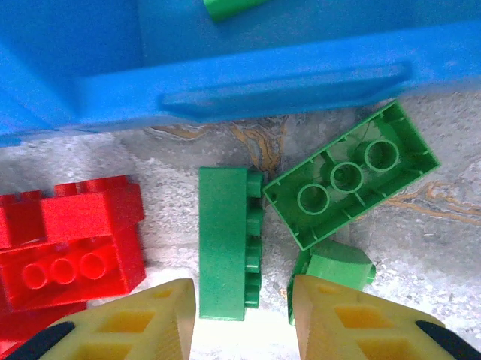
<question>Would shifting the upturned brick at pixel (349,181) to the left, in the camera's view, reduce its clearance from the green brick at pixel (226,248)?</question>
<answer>yes</answer>
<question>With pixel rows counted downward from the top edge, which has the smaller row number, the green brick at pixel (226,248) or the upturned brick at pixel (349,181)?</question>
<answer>the upturned brick</answer>
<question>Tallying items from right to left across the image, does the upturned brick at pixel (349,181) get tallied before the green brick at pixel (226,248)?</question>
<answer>yes</answer>
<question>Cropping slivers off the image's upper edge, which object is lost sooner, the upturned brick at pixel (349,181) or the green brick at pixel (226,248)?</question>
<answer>the upturned brick</answer>
